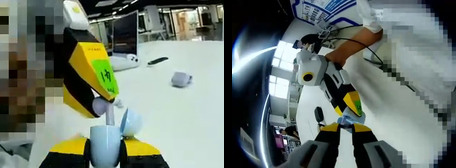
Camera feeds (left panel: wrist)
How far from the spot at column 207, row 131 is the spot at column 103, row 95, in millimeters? About 192 millimeters
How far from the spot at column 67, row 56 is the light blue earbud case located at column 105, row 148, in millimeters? About 77 millimeters
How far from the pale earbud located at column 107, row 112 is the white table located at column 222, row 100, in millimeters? About 278 millimeters
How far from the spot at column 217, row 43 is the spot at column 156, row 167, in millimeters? About 1103 millimeters
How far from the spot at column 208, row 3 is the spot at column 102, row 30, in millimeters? About 4158 millimeters
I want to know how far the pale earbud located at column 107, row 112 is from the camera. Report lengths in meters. About 0.116 meters
